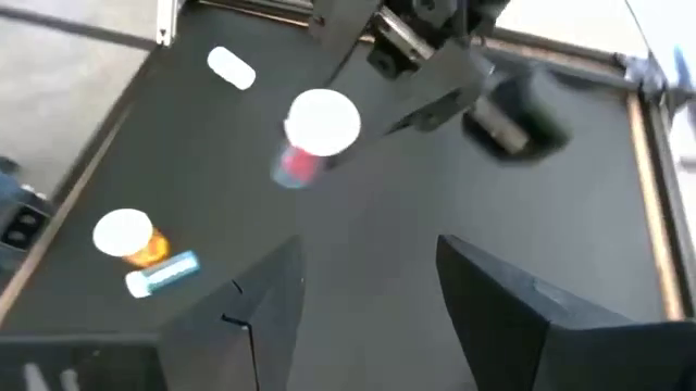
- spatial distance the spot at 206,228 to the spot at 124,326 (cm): 12.5
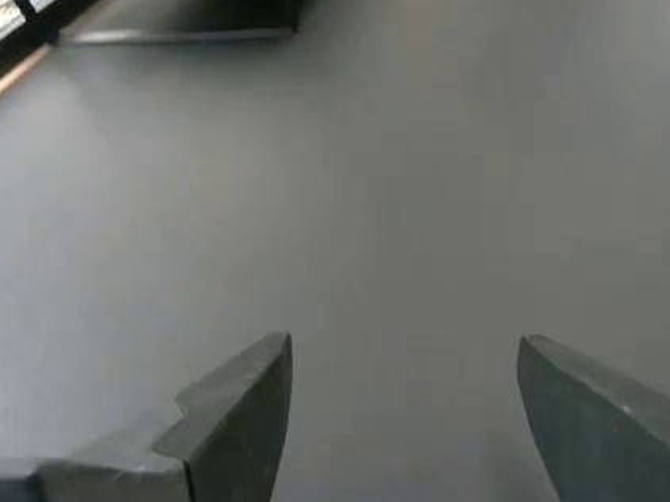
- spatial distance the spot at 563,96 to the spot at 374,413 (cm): 15.9
